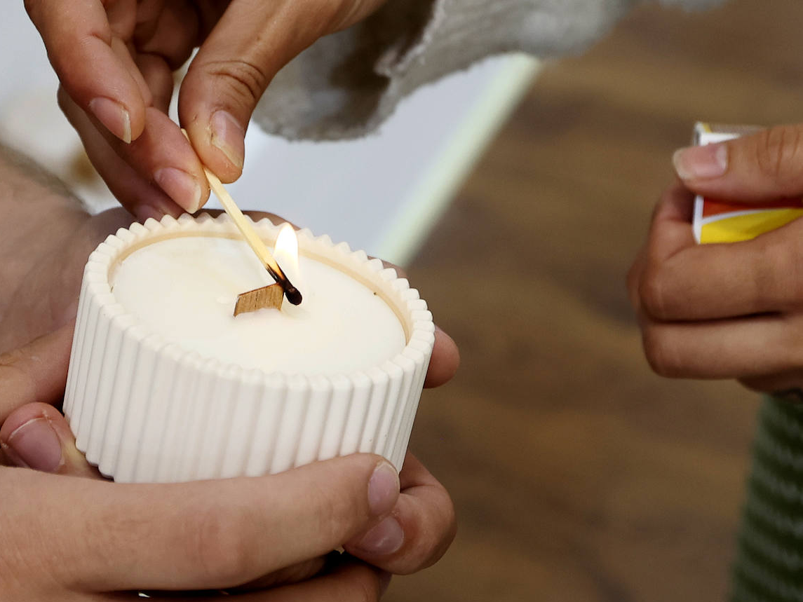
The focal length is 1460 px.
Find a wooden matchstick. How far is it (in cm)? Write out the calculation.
Pixel: (254, 239)
Endpoints: (204, 169), (298, 303)
Span in pixels = sqrt((298 - 204)^2 + (303 - 169)^2) = 164 px
Real span ≈ 3.8 cm
Depth = focal length * real span / span in pixels = 1460 * 3.8 / 164 = 33.8 cm
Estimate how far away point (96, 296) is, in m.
0.32
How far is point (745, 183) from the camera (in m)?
0.43
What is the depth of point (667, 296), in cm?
44.8
